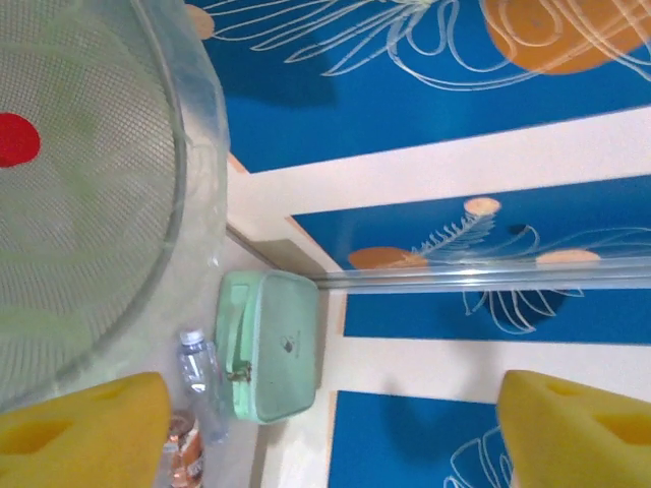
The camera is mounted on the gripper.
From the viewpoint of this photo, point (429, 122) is 45.2 cm away.
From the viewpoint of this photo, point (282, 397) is 69.7 cm away.
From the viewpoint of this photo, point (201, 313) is 65.6 cm away.
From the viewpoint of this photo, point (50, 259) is 25.3 cm away.
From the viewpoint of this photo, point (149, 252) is 22.8 cm away.
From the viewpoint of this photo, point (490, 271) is 77.7 cm away.
